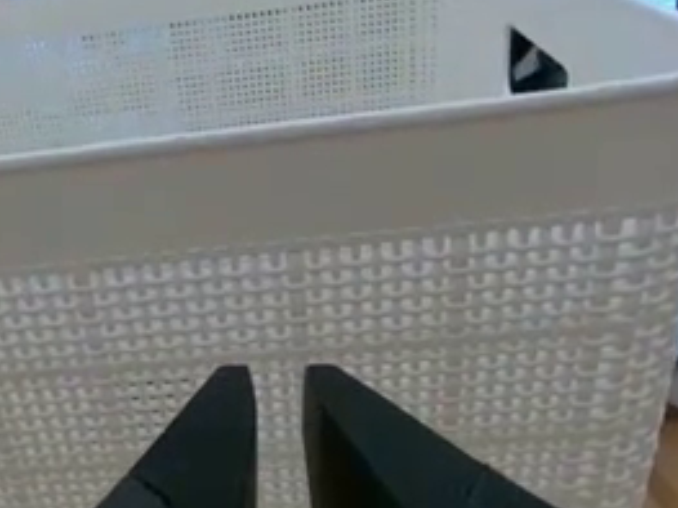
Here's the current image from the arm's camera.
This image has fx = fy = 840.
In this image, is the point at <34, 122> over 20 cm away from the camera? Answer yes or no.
yes
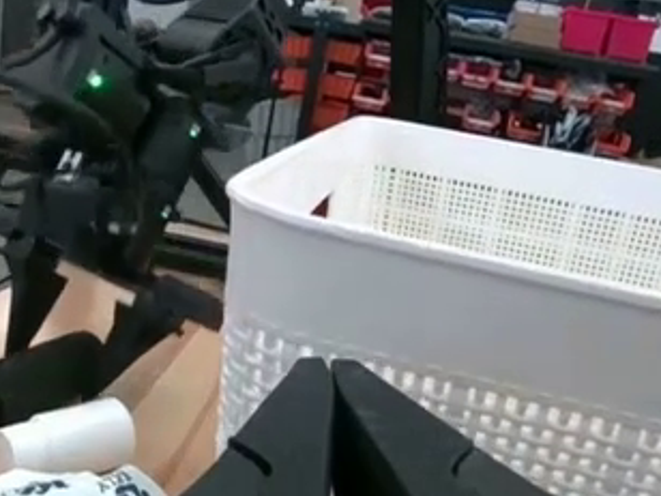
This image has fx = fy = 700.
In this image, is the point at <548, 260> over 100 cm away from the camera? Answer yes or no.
no
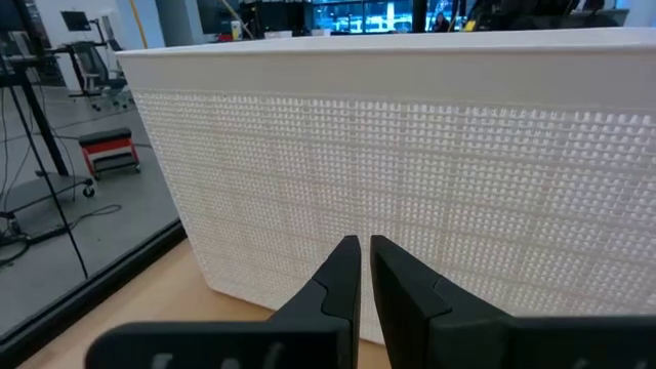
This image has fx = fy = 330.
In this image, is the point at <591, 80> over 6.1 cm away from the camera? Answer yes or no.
yes
